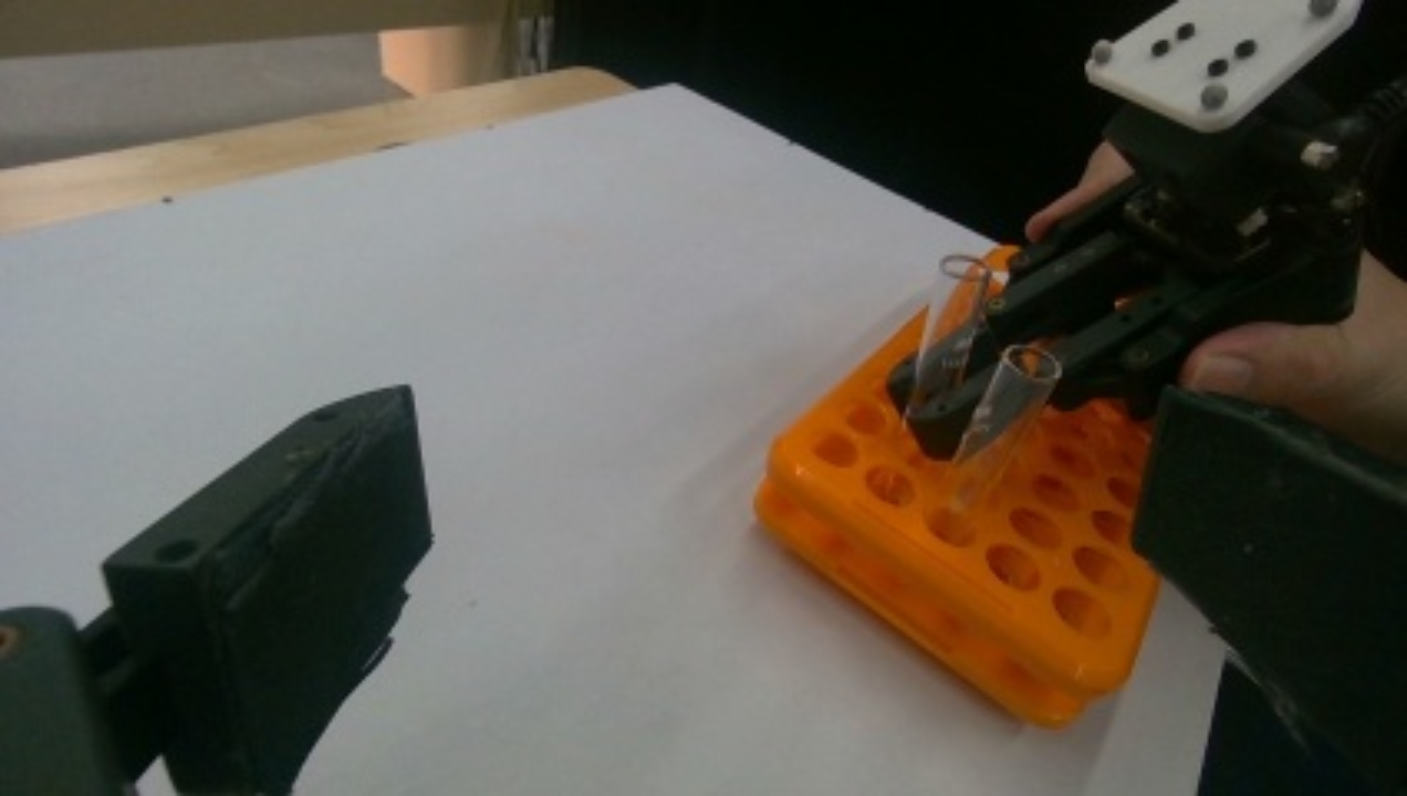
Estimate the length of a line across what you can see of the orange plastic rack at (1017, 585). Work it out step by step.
Actual span ≈ 12.3 cm
Edge pixels: (834, 390), (1146, 620)
Span in pixels = √((1146 - 834)² + (620 - 390)²) = 388 px
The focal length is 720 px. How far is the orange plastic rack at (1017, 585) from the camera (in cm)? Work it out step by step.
Depth = focal length × actual span / span in pixels = 720 × 12.3 / 388 = 22.8 cm
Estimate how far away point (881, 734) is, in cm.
22.6
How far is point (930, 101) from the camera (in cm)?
107.8
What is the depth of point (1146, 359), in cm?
21.0
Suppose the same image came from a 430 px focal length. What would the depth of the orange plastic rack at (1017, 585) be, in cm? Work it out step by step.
Depth = focal length × actual span / span in pixels = 430 × 12.3 / 388 = 13.6 cm
